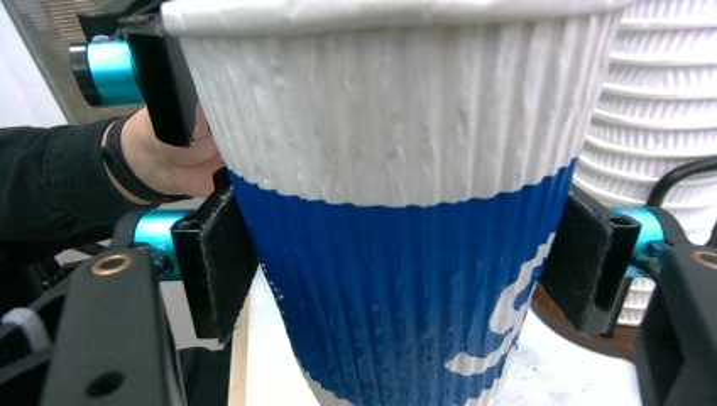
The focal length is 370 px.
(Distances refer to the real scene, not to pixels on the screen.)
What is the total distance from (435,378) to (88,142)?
276mm

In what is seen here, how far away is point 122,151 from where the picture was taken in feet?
0.760

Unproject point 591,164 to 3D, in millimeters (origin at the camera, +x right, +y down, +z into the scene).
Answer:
(131, -22, 204)

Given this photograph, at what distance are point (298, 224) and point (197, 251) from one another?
0.92 inches

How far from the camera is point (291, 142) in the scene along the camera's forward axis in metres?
0.054

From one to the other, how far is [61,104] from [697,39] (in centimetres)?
255.8

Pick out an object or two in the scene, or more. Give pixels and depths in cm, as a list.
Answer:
- paper cup [398,210]: 5.6 cm

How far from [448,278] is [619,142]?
0.585 ft

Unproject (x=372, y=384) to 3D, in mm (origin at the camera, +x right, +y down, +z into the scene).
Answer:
(3, 40, 81)

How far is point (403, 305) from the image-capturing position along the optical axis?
0.067m

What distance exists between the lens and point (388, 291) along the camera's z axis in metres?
0.066

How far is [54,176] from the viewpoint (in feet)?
0.885

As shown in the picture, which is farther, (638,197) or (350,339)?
(638,197)

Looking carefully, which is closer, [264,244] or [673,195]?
[264,244]

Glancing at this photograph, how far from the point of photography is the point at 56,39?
6.083ft

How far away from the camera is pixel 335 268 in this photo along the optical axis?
6.5 cm

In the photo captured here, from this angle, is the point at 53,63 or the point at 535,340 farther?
the point at 53,63

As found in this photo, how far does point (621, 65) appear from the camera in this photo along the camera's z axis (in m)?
0.177
